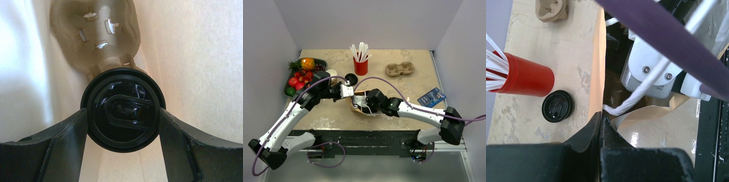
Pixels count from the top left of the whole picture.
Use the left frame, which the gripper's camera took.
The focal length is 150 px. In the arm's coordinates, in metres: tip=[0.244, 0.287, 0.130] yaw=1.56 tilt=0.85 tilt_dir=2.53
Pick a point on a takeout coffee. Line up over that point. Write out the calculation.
Takeout coffee: at (122, 102)
Spot straight below the gripper: (123, 111)
Error right in the image: about -0.003 m
Error up in the image: about 0.010 m
Image right, in the arm's axes = (cos(yaw), sin(yaw)) = (cos(1.56), sin(1.56)) = (0.011, 1.000)
Image up, in the arm's axes = (-sin(yaw), cos(yaw)) = (-1.000, 0.011)
Move = error right * image right + error up * image up = -0.003 * (0.011, 1.000) + 0.010 * (-1.000, 0.011) = (-0.010, -0.003) m
Target = tip + move = (0.244, 0.287) + (-0.010, -0.003) = (0.234, 0.284) m
Length of the move = sqrt((-0.010)^2 + (-0.003)^2) = 0.010 m
Lined up before the move (within 0.02 m)? 0.010 < 0.02, so yes
